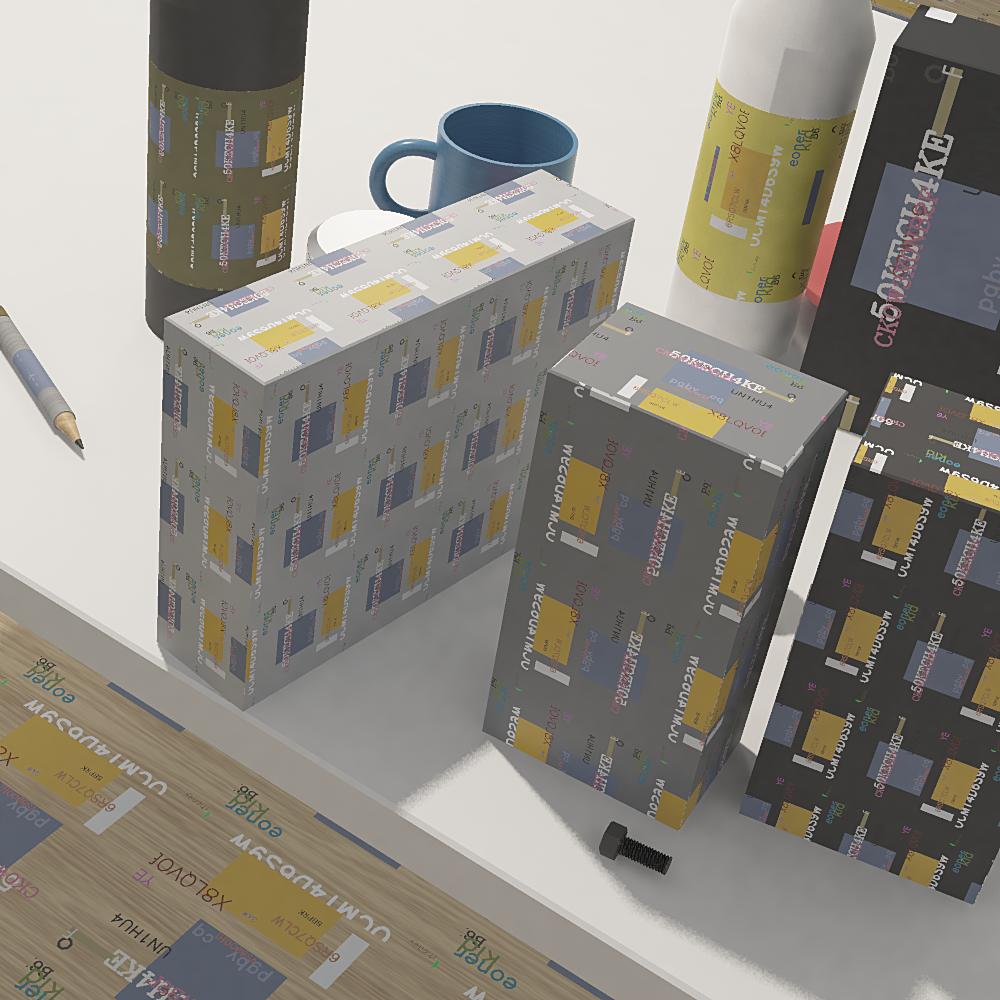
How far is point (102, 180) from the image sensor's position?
1.048 metres

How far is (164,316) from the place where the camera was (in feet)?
2.983

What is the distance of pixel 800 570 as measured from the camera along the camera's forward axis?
2.743 feet

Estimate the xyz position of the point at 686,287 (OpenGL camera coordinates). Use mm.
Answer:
(104, 119, -972)

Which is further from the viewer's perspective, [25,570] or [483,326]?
[25,570]

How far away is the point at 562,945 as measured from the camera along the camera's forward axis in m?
0.659

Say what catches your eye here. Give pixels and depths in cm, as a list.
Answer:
- bolt [631,849]: 66.9 cm
- box [366,426]: 67.4 cm

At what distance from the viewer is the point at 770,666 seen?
2.550 feet

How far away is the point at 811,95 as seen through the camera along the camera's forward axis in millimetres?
882

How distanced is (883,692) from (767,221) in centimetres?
35.9

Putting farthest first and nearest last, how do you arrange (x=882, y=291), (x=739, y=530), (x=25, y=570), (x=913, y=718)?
(x=882, y=291), (x=25, y=570), (x=913, y=718), (x=739, y=530)

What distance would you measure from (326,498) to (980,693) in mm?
256

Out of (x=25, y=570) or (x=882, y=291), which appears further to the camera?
(x=882, y=291)

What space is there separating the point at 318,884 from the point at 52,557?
1059 mm

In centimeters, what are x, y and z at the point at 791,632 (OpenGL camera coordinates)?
(13.4, -6.1, -79.8)

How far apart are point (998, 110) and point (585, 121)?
436 millimetres

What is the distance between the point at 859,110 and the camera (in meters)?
1.290

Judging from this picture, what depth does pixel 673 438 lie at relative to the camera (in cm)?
59.8
